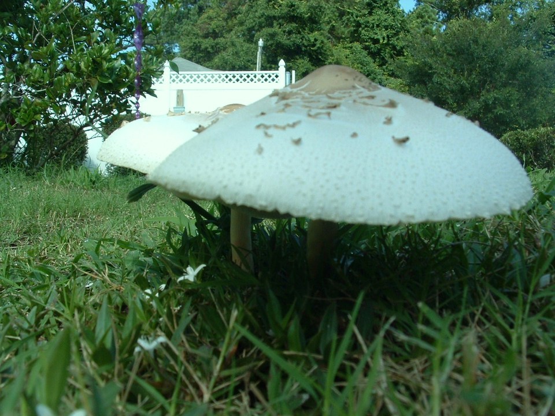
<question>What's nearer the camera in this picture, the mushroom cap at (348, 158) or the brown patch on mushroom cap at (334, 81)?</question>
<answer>The mushroom cap.</answer>
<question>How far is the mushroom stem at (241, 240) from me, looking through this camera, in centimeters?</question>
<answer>48.0 cm.</answer>
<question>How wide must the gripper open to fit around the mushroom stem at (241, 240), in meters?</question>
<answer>0.013 m.</answer>
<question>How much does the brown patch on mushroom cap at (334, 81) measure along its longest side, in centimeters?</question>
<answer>5.0 cm.</answer>
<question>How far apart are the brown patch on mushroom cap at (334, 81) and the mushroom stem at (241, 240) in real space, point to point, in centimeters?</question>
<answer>12.3 cm.</answer>
